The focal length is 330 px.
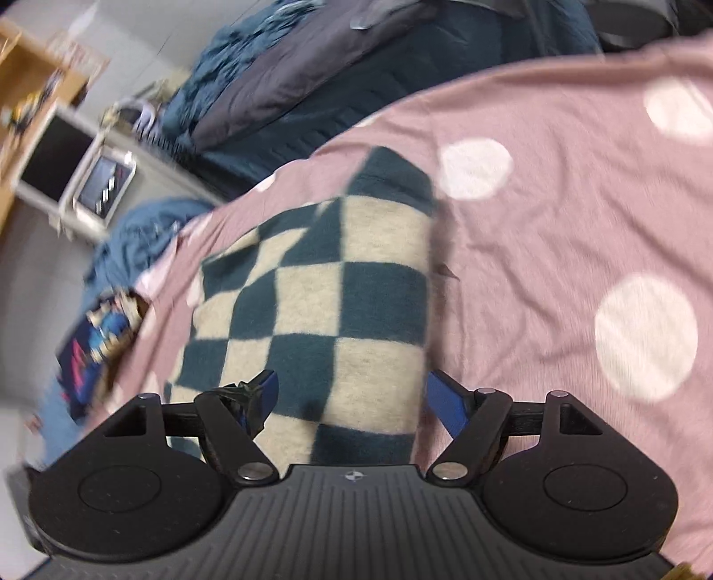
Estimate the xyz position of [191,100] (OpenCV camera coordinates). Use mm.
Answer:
(-665, -795, 1069)

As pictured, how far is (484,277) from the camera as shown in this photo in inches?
7.42

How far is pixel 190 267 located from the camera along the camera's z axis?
0.459m

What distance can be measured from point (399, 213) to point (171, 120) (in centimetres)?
134.8

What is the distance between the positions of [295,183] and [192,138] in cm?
104.9

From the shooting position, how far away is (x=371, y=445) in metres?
0.132

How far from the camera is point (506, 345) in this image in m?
0.165

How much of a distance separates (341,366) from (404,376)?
0.030 metres

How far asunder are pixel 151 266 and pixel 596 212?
679 mm

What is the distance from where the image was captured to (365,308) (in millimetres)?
167

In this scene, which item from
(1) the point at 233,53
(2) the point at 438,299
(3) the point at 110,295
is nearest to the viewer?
(2) the point at 438,299

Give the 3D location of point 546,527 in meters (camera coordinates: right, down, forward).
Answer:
(0.031, 0.037, 0.038)

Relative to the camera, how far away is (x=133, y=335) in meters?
0.489

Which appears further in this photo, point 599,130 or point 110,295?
point 110,295

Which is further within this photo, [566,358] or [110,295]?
[110,295]

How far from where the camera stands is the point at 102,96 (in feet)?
4.265

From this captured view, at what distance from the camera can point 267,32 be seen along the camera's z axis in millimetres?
914

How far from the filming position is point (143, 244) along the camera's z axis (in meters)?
0.593

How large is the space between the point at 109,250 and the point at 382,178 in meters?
0.743

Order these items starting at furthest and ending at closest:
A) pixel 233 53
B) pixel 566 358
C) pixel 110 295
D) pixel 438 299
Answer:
pixel 233 53, pixel 110 295, pixel 438 299, pixel 566 358

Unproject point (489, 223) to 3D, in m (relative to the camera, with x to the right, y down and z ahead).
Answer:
(0.085, -0.047, 0.199)

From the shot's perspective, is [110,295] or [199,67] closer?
[110,295]

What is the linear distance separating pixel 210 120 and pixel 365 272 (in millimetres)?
1150
